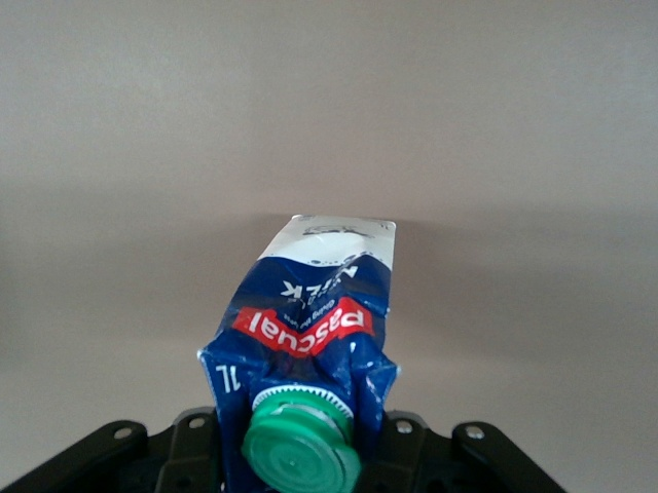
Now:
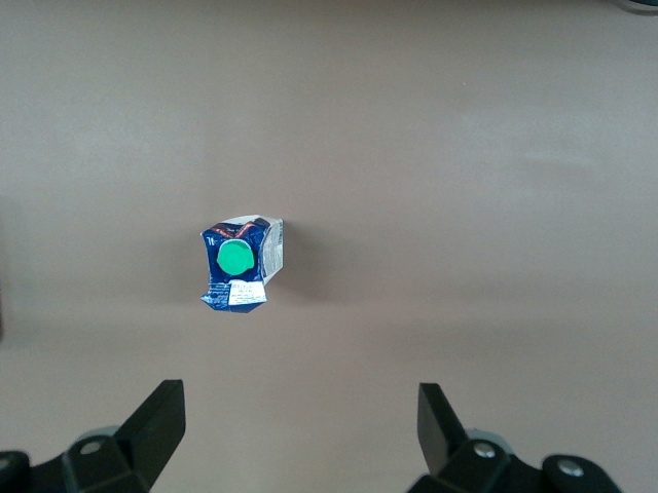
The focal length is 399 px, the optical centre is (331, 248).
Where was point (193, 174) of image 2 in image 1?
[233, 133]
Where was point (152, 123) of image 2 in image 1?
[167, 47]
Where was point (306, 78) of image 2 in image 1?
out of view
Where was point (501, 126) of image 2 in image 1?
out of view
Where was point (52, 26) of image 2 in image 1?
out of view
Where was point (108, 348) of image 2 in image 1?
[120, 379]
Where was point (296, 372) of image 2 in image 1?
hidden
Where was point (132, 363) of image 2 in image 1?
[152, 399]
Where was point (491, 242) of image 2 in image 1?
out of view
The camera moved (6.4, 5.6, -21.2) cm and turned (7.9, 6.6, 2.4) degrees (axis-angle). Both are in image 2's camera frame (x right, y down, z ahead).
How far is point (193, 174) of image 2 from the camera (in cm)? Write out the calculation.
Same point in image 1: (233, 133)
Lens distortion: small
With the camera's turn undone = (233, 133) rotated by (-7.9, -6.6, -2.4) degrees = (183, 193)
Parallax in y = 193 - 174 = 19 px
Pixels from centre = 193 - 248 = -55 px
Depth = (focal length * move down - pixels from centre * move ahead) / parallax = (399 * 5.6 - (-55) * (-21.2)) / 19 = (2234.4 - 1166) / 19 = 1068.4 / 19 = 56.2 cm
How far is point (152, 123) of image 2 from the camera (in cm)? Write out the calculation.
Same point in image 1: (167, 47)
Lens distortion: small
With the camera's turn undone = (167, 47) rotated by (-7.9, -6.6, -2.4) degrees = (114, 111)
Parallax in x = 114 - 152 = -38 px
Pixels from centre = 114 - 331 = -217 px
Depth = (focal length * move right - pixels from centre * move ahead) / parallax = (399 * 6.4 - (-217) * (-21.2)) / (-38) = (2553.6 - 4600.4) / (-38) = -2046.8 / (-38) = 53.9 cm
